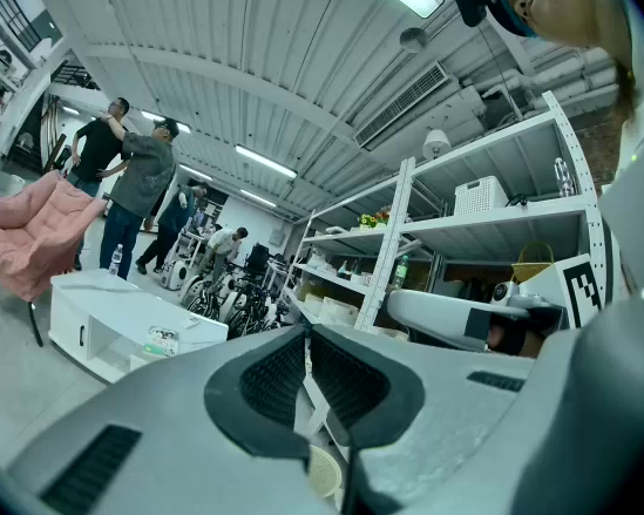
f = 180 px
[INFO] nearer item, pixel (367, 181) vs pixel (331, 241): pixel (331, 241)
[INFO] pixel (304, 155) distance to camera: 2.93 metres
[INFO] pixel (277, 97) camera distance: 1.60 metres
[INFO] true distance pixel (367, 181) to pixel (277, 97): 2.13 metres
